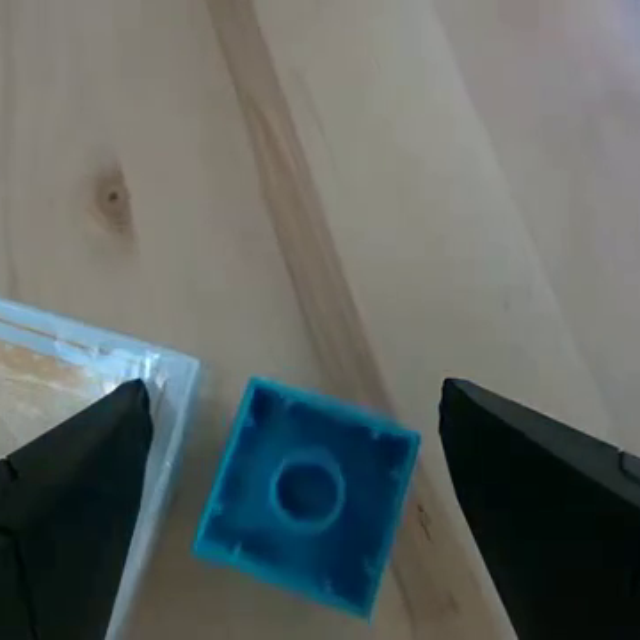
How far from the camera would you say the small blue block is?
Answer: 108 mm
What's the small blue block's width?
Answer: 34 mm
